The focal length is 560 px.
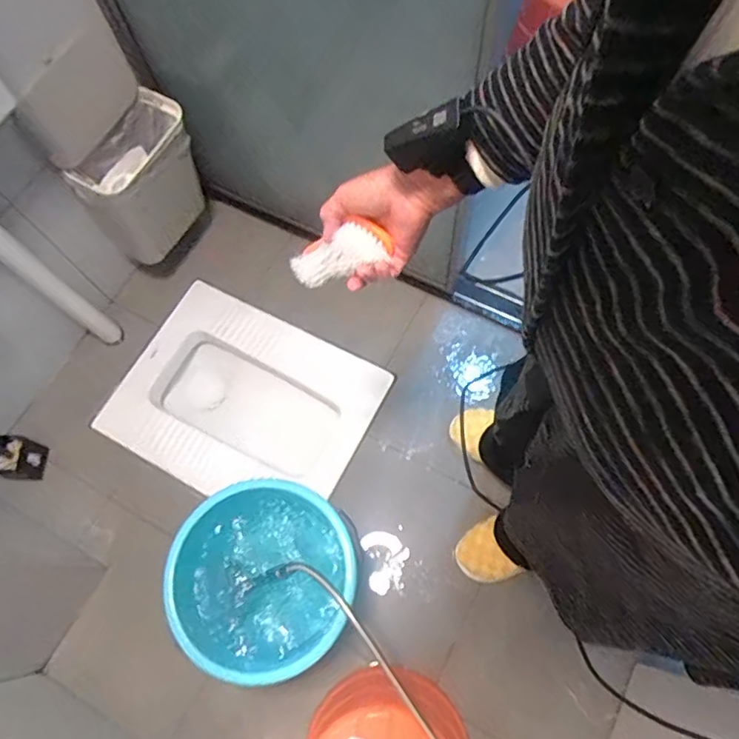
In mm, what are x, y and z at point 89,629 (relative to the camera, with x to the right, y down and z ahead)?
(-605, 560, 1207)

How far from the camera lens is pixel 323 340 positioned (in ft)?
4.42

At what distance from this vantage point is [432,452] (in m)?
1.25

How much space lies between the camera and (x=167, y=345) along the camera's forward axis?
1313 mm

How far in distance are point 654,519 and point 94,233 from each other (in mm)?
1356

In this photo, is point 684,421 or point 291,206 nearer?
point 684,421

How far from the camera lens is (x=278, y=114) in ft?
4.37

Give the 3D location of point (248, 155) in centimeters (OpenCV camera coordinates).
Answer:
(-29.5, -52.2, 136.2)

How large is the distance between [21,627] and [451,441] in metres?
0.95

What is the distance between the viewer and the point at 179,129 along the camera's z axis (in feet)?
3.64

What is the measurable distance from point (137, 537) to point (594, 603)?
102.0 centimetres

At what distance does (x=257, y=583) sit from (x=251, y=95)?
1.01 metres

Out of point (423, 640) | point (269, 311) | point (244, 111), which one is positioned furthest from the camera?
point (269, 311)

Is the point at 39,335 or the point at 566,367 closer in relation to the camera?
the point at 566,367

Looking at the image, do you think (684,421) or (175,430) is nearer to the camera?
(684,421)

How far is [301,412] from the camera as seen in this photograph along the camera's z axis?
1297 millimetres

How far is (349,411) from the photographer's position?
1.28 metres

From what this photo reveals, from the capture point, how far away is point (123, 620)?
1.26 metres

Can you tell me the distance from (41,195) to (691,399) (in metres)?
1.23

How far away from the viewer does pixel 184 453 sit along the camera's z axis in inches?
50.75

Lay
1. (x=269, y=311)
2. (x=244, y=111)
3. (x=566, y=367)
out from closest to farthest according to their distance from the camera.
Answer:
(x=566, y=367) → (x=244, y=111) → (x=269, y=311)

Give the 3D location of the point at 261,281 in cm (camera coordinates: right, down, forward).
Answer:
(-26.9, -21.9, 139.7)

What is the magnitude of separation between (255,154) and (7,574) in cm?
106.0
